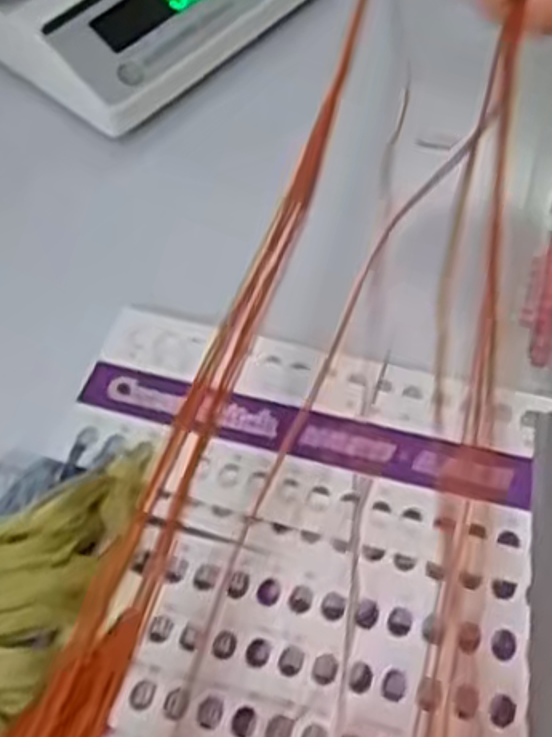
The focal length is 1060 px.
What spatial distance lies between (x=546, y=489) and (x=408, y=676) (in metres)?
0.094

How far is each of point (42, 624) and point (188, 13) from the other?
13.61 inches

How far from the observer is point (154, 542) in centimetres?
46.3

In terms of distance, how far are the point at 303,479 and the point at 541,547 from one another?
0.103 m

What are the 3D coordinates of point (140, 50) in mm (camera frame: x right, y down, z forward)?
(-78, -180, 586)

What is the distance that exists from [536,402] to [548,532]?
0.060m

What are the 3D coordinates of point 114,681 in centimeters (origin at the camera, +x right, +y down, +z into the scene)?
(-6.1, 11.6, 43.5)

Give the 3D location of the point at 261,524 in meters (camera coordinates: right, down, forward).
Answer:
(-0.005, 0.063, 0.462)

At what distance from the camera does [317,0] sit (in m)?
0.635

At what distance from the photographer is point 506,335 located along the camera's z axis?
0.491 m

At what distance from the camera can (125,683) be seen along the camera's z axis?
0.435 m

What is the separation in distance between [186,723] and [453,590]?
0.369 ft

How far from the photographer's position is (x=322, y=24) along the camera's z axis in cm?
63.7

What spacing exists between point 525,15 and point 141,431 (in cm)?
25.3

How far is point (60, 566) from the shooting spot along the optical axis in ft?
1.450

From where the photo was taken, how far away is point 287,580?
0.450 meters

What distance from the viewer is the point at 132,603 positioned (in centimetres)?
45.1

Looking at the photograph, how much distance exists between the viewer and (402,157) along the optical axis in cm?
57.2
